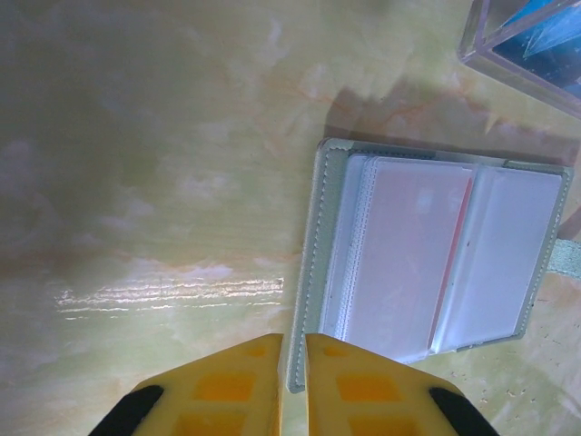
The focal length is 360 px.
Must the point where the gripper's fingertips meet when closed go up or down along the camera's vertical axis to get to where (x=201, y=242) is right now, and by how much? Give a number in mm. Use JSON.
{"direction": "up", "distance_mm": 21}

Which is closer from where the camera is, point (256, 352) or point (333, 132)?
point (256, 352)

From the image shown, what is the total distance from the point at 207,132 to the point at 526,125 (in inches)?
6.13

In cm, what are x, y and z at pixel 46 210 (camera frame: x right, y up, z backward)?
(-6.9, 0.2, -10.0)

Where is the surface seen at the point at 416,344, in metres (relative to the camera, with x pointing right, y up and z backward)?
(0.060, -0.061, -0.170)

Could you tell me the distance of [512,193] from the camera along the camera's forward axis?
17.1cm

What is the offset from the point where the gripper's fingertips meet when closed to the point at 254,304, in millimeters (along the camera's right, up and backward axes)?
(-15, -4, -42)

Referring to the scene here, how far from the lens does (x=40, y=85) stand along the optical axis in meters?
0.092

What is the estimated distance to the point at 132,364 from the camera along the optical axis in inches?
4.86

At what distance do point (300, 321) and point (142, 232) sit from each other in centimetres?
7.1

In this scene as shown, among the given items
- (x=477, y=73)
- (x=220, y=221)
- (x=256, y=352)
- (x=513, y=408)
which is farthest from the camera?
(x=513, y=408)

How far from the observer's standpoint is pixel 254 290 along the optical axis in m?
0.136

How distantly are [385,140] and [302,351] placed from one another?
0.306 feet

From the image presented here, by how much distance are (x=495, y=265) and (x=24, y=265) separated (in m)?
0.198

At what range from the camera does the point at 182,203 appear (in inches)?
4.55

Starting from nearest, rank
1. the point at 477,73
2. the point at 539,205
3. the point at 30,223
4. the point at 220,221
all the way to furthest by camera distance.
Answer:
1. the point at 30,223
2. the point at 220,221
3. the point at 477,73
4. the point at 539,205

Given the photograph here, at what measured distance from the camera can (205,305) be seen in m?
0.129

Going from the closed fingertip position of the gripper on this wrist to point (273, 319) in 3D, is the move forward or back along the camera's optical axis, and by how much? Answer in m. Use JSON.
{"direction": "forward", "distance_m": 0.048}

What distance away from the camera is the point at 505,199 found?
6.67 inches

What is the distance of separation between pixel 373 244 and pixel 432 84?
6.9 cm

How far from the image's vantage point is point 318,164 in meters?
0.127

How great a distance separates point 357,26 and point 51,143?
0.104 meters

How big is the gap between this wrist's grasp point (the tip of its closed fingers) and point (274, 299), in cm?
4.6

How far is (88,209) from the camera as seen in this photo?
105 millimetres

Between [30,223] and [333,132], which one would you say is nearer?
[30,223]

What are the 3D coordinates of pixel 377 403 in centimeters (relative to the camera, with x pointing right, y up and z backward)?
(1.5, -3.1, -6.0)

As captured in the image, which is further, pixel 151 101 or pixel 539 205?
pixel 539 205
